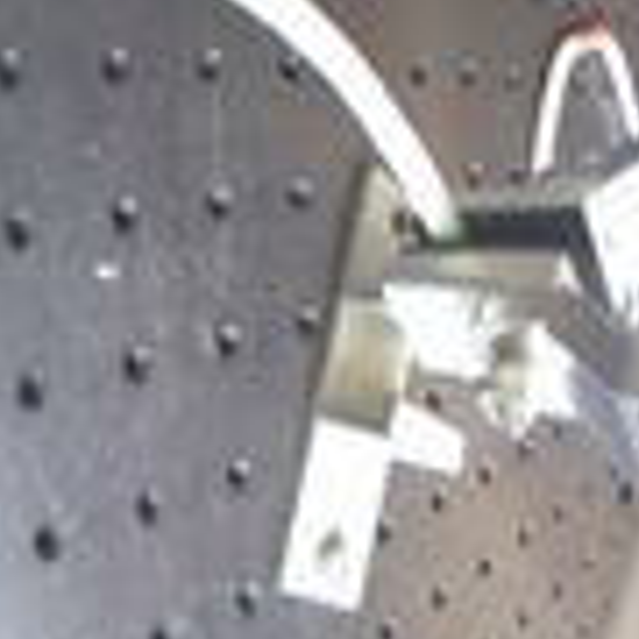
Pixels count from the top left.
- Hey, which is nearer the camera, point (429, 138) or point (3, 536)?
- point (3, 536)
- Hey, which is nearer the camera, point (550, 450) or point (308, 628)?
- point (308, 628)
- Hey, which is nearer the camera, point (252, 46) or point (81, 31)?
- point (81, 31)
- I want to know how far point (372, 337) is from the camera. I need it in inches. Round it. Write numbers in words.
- eight inches
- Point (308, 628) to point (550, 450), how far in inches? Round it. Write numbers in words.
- five inches
